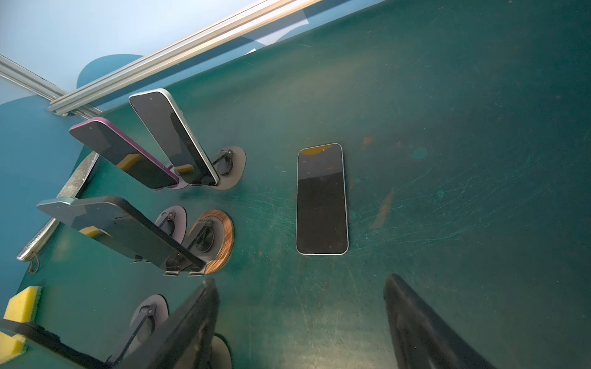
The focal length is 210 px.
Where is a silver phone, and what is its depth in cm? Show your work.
Position in the image: (321, 200)
Opposite edges: (322, 145), (322, 254)
Size in pixels = 254 − 145 = 109 px
Actual size ≈ 14.8 cm
Distance = focal length × actual size / size in pixels = 210 × 14.8 / 109 = 28.5 cm
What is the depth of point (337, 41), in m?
0.41
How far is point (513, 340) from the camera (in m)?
0.18
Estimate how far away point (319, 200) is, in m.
0.29
